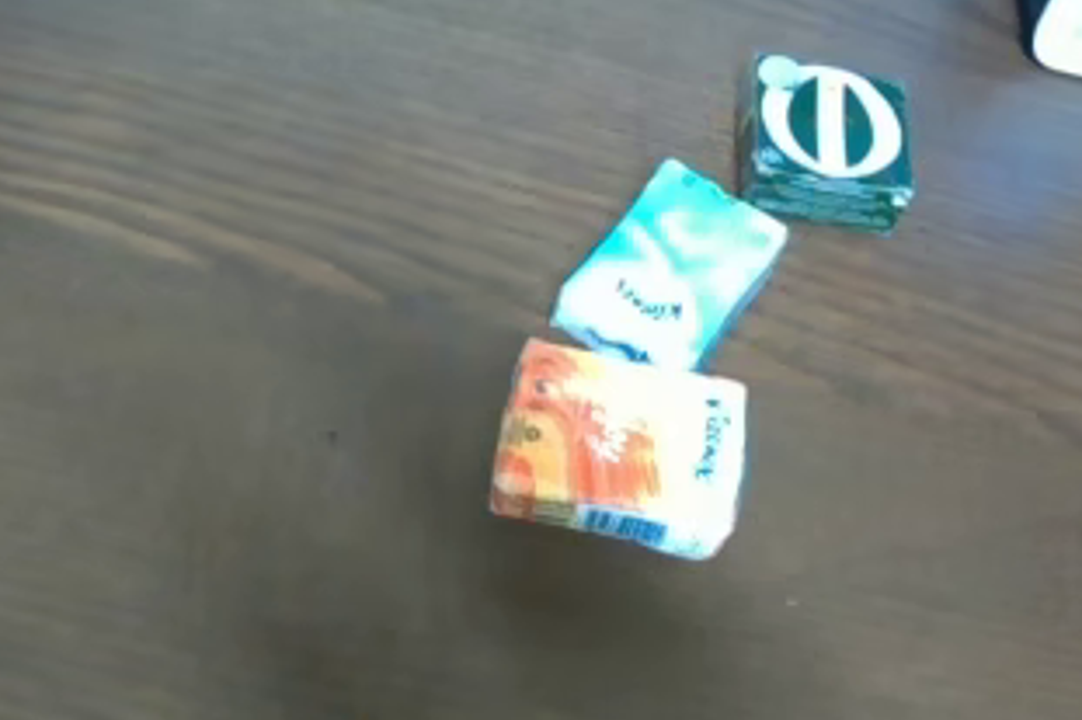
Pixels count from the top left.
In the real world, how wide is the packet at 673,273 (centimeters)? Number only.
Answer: 4.8
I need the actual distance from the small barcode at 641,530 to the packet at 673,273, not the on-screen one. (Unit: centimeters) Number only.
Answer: 9.1
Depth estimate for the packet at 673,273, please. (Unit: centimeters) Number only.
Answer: 37.8
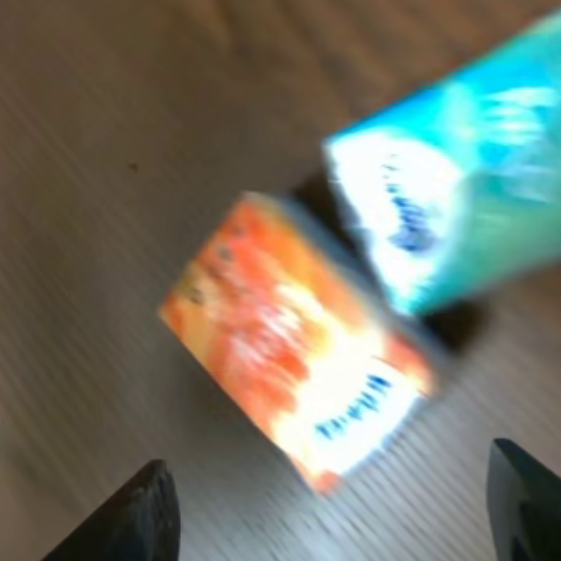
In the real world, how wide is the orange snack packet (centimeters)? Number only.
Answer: 7.0
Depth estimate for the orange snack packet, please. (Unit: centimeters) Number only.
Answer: 15.0
